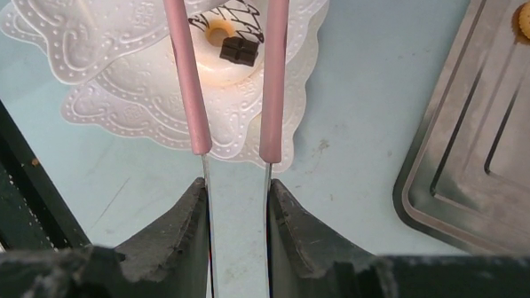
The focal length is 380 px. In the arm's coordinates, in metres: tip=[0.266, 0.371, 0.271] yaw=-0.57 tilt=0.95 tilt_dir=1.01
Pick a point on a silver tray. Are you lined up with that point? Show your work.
Silver tray: at (503, 184)
Where the gripper would land, going straight down: (245, 171)
Error right in the image ≈ 0.275 m
Error up in the image ≈ -0.018 m
Image right, in the arm's axes = (cos(yaw), sin(yaw)) = (cos(-0.57), sin(-0.57)) = (0.842, -0.540)
Image up, in the arm's axes = (-sin(yaw), cos(yaw)) = (0.540, 0.842)
Move = error right × image right + error up × image up = 0.275 × (0.842, -0.540) + (-0.018) × (0.540, 0.842) = (0.222, -0.164) m
New position = tip + move = (0.266, 0.371) + (0.222, -0.164) = (0.488, 0.207) m
Length of the move = √(0.222² + (-0.164)²) = 0.276 m
Lined up (within 0.02 m)? 0.276 ≥ 0.02, so no
